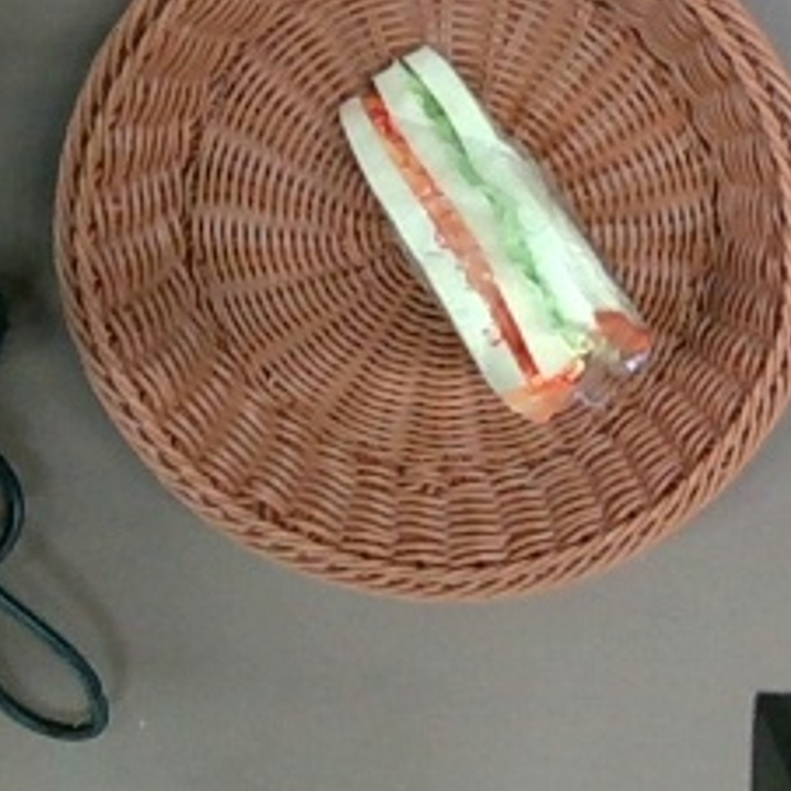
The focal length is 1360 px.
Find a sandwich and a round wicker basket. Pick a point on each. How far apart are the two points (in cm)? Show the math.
Sandwich: pixel (523, 285), depth ≈ 46.2 cm
Round wicker basket: pixel (274, 355), depth ≈ 57.0 cm
Gap in the image plane ≈ 11.3 cm
Depth gap = 57.0 - 46.2 = 10.8 cm
Total distance = √(gap in the image plane² + depth gap²) = √(11.3² + 10.8²) = 15.6 cm
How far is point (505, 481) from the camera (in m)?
0.577
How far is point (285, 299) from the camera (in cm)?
56.4
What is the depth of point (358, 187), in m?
0.551
